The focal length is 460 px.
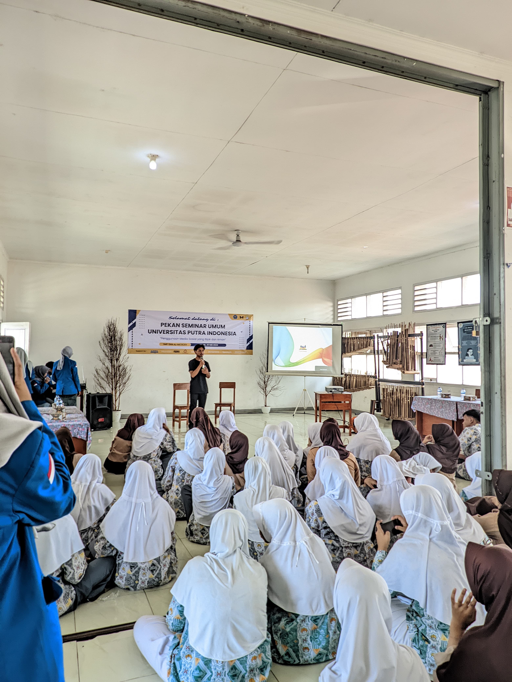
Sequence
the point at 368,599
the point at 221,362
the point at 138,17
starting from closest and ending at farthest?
the point at 368,599, the point at 138,17, the point at 221,362

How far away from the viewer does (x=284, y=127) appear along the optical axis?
3.64 meters

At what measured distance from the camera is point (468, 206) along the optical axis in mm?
5680

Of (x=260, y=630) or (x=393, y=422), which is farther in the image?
(x=393, y=422)

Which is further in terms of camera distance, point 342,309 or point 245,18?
point 342,309

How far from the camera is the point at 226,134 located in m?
3.76

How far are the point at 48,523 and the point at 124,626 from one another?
1591mm

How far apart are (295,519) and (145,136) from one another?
3.17 metres

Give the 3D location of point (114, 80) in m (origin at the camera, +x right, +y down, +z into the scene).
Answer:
(-0.91, -1.68, 2.96)

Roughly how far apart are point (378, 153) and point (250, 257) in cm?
481

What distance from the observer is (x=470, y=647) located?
135 cm

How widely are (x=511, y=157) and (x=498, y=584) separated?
88.4 inches

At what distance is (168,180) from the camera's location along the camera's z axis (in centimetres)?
479

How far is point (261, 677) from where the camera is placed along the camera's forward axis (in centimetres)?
198

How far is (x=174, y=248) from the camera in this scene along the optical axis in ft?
26.3

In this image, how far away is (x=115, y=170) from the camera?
4535 millimetres

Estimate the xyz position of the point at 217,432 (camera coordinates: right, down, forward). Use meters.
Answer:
(-0.44, 1.05, 5.32)

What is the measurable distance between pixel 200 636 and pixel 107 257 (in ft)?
26.4

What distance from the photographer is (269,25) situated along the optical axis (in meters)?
2.18

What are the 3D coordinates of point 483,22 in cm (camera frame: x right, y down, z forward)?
(115, -161, 234)

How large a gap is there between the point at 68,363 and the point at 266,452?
4313 millimetres

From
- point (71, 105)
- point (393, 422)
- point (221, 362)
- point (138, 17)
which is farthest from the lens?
point (221, 362)
